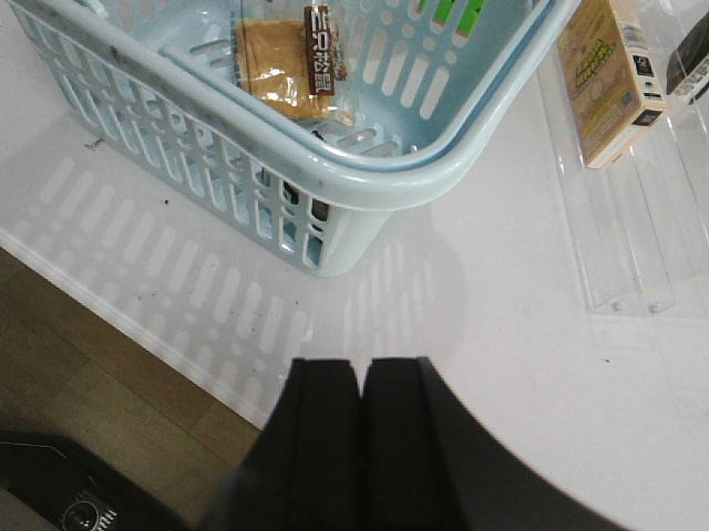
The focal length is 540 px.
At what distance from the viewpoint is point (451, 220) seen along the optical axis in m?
0.454

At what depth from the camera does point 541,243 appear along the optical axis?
1.507 ft

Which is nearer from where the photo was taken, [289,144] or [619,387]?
[289,144]

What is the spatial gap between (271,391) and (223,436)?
789 mm

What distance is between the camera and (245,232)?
1.332ft

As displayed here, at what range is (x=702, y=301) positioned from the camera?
462mm

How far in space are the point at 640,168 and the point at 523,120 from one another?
118 mm

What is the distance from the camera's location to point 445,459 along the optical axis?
0.077 meters

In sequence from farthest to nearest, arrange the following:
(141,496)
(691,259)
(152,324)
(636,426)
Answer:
(141,496) → (691,259) → (636,426) → (152,324)

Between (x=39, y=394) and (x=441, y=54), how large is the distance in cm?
102.5

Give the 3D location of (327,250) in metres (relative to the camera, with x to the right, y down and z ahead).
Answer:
(-0.015, -0.001, 0.347)

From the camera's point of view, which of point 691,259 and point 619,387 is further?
point 691,259

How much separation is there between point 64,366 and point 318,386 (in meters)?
1.154

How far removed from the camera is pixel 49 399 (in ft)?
3.475

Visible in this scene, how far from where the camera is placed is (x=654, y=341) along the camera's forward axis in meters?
0.437

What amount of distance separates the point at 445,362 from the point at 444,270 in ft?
0.243

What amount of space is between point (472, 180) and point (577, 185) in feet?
0.327

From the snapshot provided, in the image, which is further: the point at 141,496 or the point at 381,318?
the point at 141,496

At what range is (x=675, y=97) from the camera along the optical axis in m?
0.450

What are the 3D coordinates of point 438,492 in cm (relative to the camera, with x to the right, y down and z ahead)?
(1.2, 3.4, 7.7)

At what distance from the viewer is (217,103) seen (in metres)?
0.235

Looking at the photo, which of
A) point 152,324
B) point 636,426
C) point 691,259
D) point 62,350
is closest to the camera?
point 152,324

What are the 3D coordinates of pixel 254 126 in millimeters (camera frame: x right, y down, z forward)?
(-41, -54, 233)
